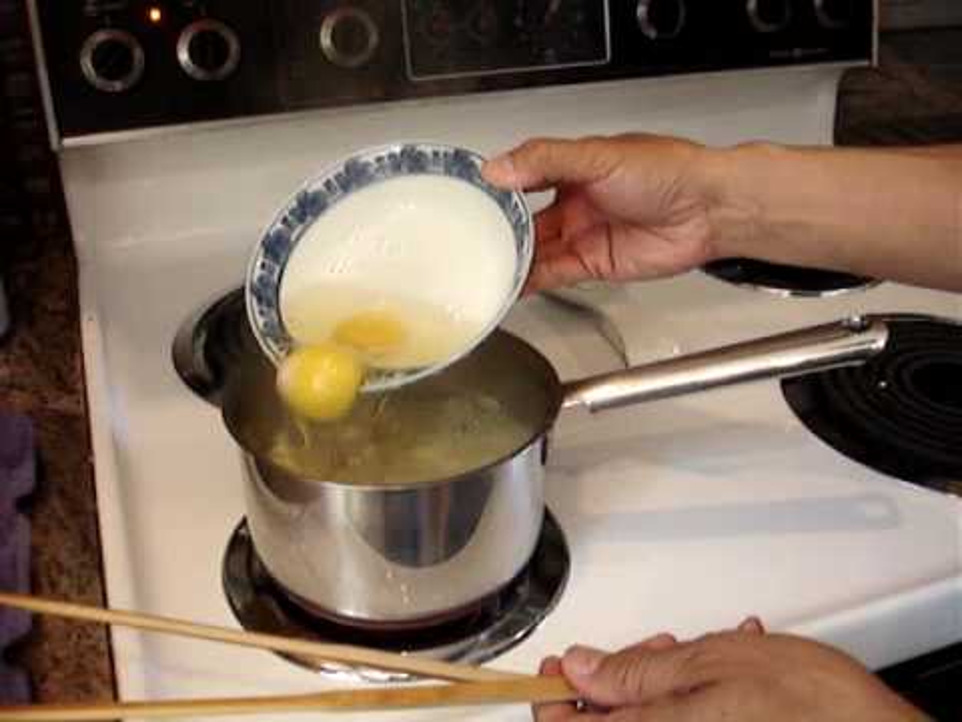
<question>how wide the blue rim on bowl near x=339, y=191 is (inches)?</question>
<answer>6.4</answer>
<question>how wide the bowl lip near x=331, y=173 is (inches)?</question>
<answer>6.2</answer>
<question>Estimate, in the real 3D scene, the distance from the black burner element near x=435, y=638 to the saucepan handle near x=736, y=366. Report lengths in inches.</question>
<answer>8.5</answer>
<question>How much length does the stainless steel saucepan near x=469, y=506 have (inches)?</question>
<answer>13.2</answer>
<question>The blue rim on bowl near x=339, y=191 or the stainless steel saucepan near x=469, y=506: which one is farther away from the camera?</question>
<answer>blue rim on bowl</answer>
